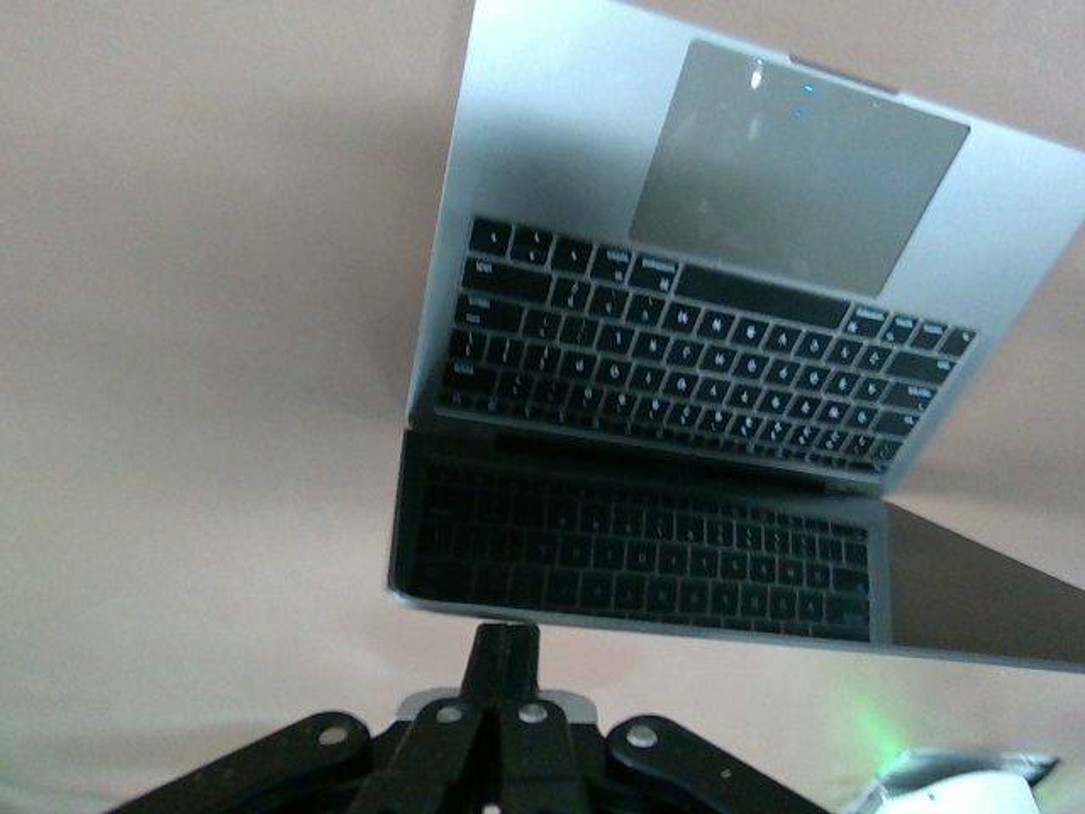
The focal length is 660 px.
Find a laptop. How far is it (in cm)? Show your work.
Pixel: (729, 267)
Endpoints: (689, 634), (788, 54)
Apparent size = √((788 − 689)² + (634 − 54)²) = 588 px
Physical size ≈ 25.8 cm
Depth = focal length × physical size / apparent size = 660 × 25.8 / 588 = 29.0 cm
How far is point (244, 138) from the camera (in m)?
0.265
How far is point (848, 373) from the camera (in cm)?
35.5
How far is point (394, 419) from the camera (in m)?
0.347
